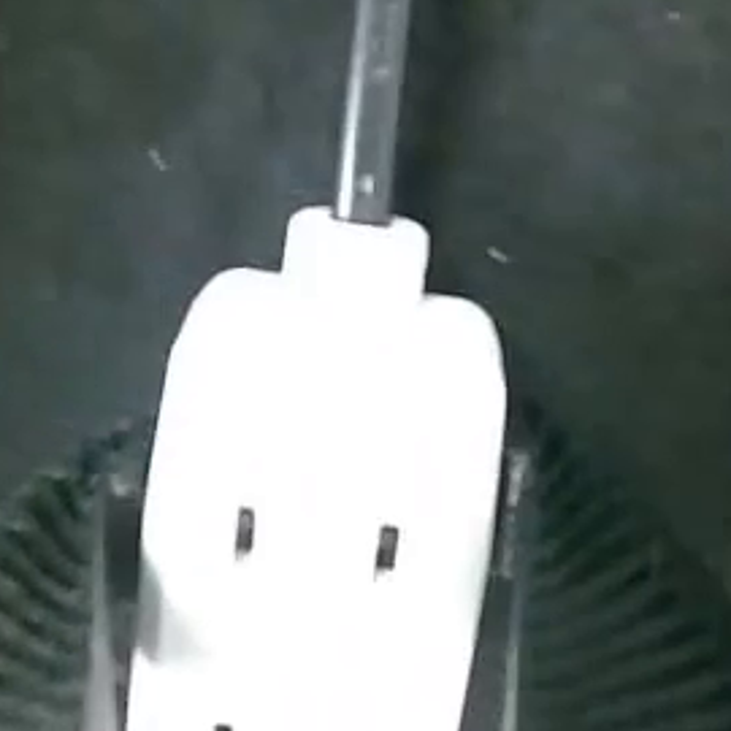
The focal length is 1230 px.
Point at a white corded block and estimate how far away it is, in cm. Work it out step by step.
Pixel: (318, 518)
Edge pixels: (148, 501), (491, 547)
Span in pixels = sqrt((491 - 148)^2 + (547 - 501)^2) = 346 px
Real span ≈ 3.2 cm
Depth = focal length * real span / span in pixels = 1230 * 3.2 / 346 = 11.4 cm
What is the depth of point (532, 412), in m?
0.129
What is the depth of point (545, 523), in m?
0.110
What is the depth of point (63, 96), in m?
0.120
